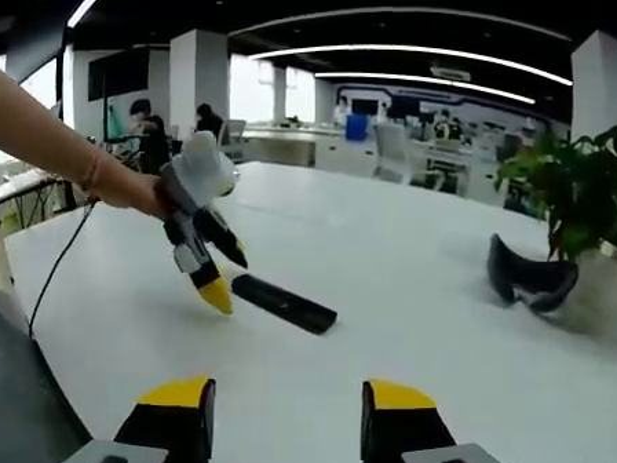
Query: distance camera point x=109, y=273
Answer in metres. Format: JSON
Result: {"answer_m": 0.390}
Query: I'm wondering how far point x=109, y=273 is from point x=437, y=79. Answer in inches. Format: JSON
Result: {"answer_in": 232.8}
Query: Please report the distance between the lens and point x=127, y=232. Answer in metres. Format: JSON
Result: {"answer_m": 0.548}
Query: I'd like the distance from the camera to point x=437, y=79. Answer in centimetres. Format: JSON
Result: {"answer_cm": 464.1}
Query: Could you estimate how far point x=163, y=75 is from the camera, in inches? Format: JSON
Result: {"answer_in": 140.8}
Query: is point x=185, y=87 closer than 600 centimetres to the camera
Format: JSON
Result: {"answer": true}
